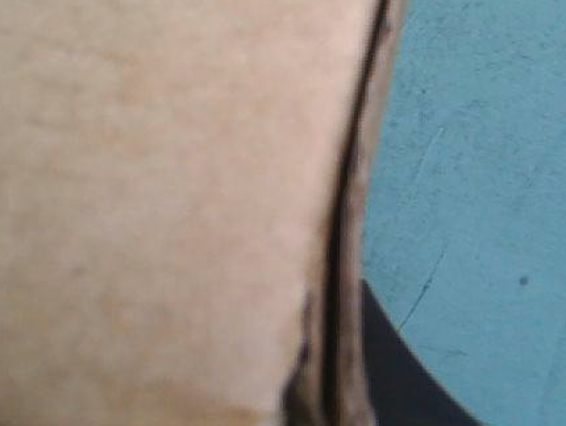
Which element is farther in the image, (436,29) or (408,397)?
(436,29)

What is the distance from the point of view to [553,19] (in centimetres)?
28.1

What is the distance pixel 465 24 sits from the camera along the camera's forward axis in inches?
11.07

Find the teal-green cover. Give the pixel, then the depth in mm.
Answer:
[549,133], 266 mm

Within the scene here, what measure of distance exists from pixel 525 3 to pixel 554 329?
5.61 inches

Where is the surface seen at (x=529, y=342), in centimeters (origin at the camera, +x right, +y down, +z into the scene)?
(9.2, 4.8, 24.5)

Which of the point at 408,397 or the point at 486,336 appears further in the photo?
the point at 486,336

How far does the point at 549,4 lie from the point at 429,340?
15.9 cm

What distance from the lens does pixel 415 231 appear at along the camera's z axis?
25.7 centimetres

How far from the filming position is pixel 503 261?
253 millimetres

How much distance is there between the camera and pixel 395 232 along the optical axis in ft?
0.84

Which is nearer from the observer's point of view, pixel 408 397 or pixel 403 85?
pixel 408 397

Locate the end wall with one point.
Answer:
(116,161)

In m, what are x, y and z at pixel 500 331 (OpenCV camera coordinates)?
(0.082, 0.044, 0.246)

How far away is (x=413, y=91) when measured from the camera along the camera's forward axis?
273mm

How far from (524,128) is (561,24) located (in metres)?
0.06

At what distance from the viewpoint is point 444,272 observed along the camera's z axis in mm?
253

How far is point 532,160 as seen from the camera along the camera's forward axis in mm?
263

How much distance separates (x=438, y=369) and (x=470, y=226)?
0.185ft
